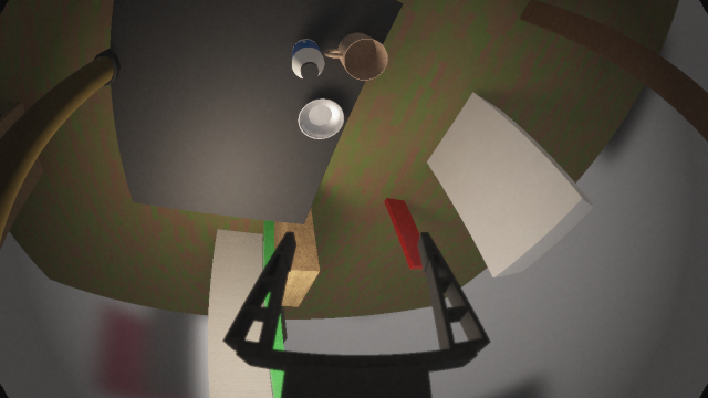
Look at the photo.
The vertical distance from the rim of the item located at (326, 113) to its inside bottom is 2.5cm.
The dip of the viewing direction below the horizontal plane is 42°.
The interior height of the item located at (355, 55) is 7.8cm.
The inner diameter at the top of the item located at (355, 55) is 8.8cm.
